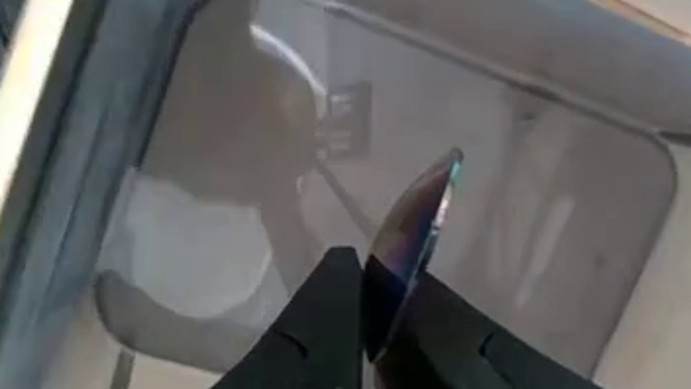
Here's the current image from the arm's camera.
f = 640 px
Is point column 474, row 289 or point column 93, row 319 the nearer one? point column 93, row 319
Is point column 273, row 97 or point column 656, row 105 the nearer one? point column 273, row 97
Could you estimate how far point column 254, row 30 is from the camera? around 179 mm
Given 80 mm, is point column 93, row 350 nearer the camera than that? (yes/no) no
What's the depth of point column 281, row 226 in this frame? around 199 mm
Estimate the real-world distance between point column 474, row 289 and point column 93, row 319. around 125 mm
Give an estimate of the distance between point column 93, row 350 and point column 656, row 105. around 201 mm
